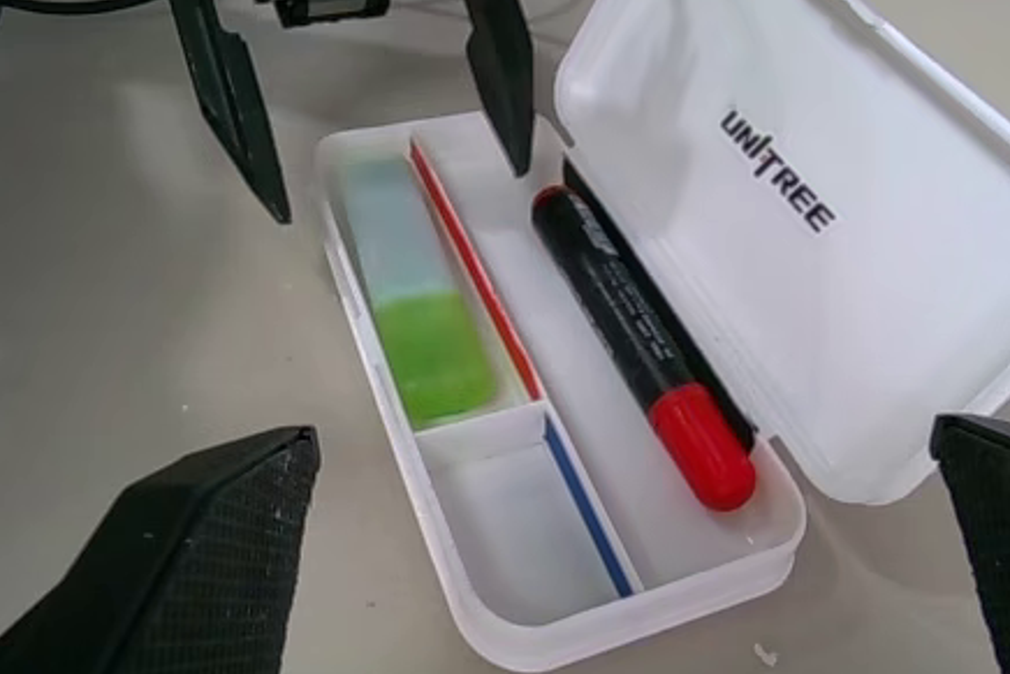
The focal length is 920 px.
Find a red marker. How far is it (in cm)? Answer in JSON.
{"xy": [696, 434], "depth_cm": 23.2}
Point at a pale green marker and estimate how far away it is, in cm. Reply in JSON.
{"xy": [422, 318], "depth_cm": 25.6}
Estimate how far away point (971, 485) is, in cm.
9.5
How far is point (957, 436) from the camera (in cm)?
10.0
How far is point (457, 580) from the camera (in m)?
0.201
